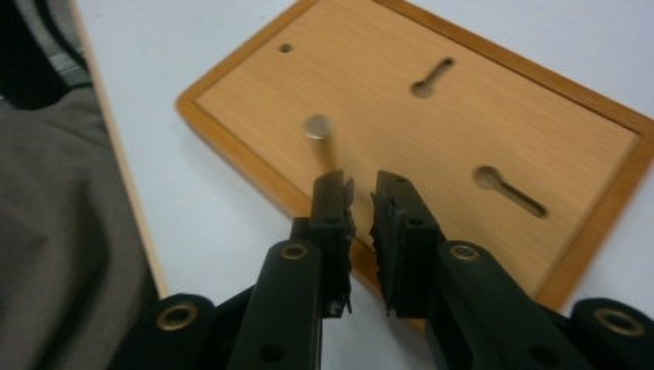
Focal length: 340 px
**What's the depth to the board at x=478, y=122? [millimetres] Number only.**
142

**Which is closer to the camera if you compare the spot at pixel x=279, y=278 and the spot at pixel x=73, y=198?**
spot at pixel x=279, y=278

**In this picture, how far from the camera is the spot at pixel x=350, y=321? [millimetres] Number only.**
127

**how far away is the spot at pixel x=444, y=76 from the camera in this shot
[millimetres] Number only.**
152

**Where along the depth axis is the spot at pixel x=51, y=306, counting from the camera? [millimetres] Number only.**
183

